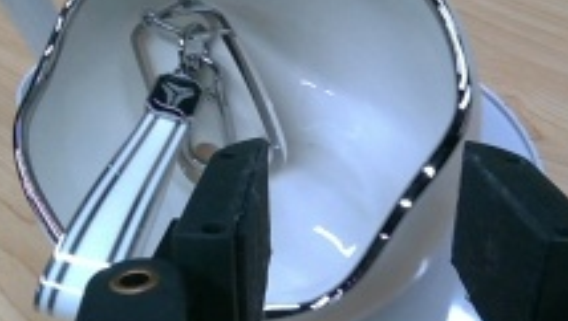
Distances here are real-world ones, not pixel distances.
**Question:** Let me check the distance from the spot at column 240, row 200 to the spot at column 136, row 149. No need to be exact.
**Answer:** 9 cm

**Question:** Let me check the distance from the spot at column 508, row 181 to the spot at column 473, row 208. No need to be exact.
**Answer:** 1 cm

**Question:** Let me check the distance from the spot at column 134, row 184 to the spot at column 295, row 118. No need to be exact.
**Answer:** 9 cm

